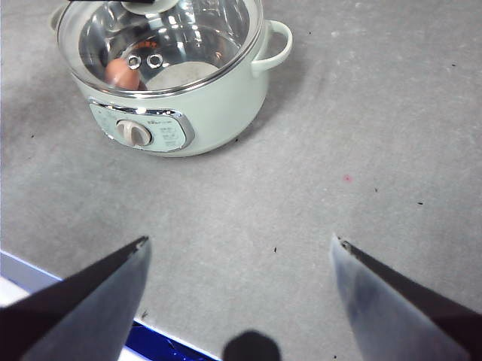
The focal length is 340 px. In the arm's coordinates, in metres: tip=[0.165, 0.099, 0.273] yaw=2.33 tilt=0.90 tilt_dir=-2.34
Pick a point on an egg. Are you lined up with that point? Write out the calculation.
Egg: at (121, 73)
Going straight down, the gripper lands at: (256, 327)
Gap right in the image ≈ -0.165 m
Gap up in the image ≈ 0.284 m
Image right, in the arm's axes = (cos(yaw), sin(yaw)) = (cos(2.33), sin(2.33)) = (-0.688, 0.725)
Image up, in the arm's axes = (-sin(yaw), cos(yaw)) = (-0.725, -0.688)
Move = gap right × image right + gap up × image up = -0.165 × (-0.688, 0.725) + 0.284 × (-0.725, -0.688) = (-0.092, -0.315) m
New position = tip + move = (0.165, 0.099) + (-0.092, -0.315) = (0.073, -0.216) m
Length of the move = √((-0.092)² + (-0.315)²) = 0.328 m
Lined up (within 0.02 m)? 0.328 ≥ 0.02, so no
